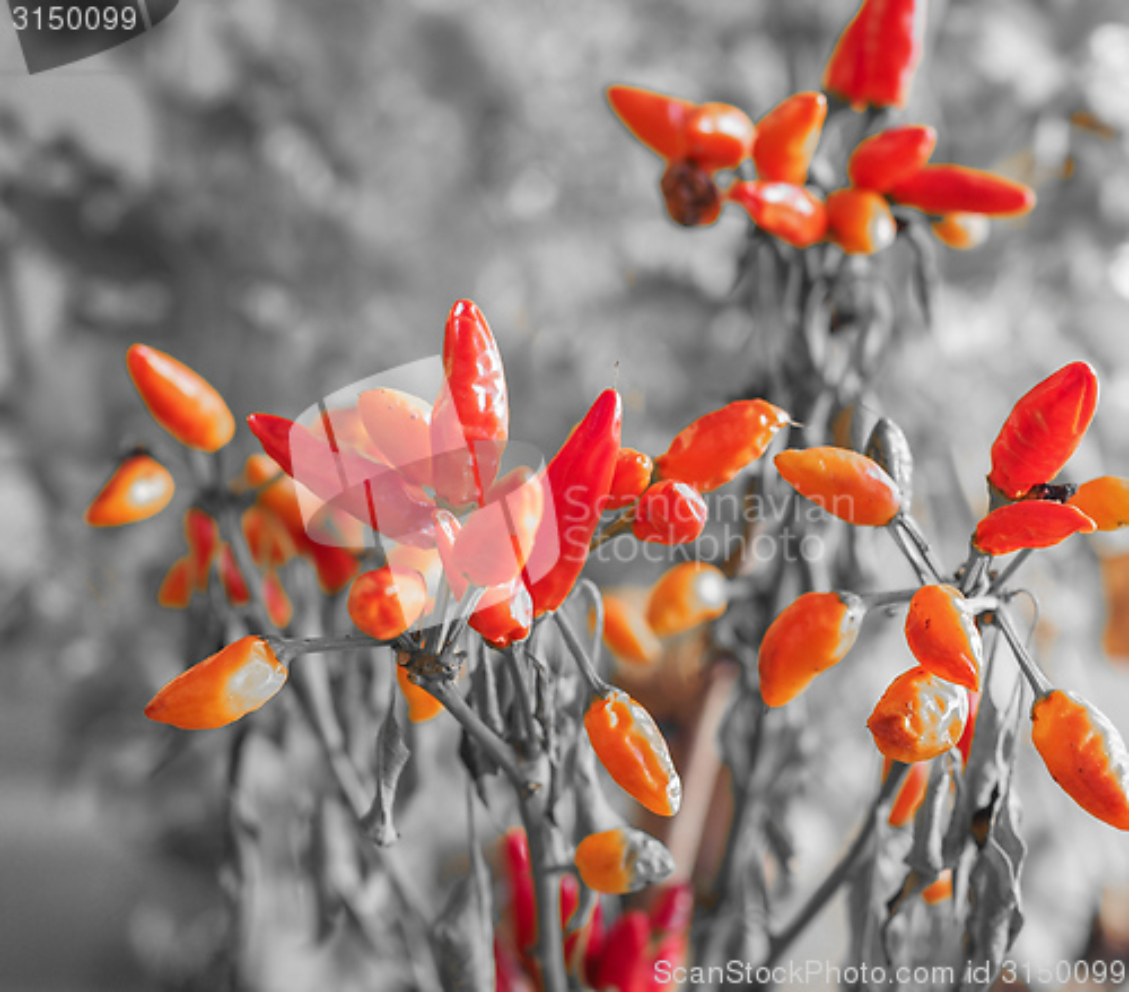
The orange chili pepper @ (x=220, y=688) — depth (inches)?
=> 9.3
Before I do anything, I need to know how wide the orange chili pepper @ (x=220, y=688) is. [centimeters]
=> 1.1
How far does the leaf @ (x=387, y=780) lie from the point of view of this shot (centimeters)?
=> 25.0
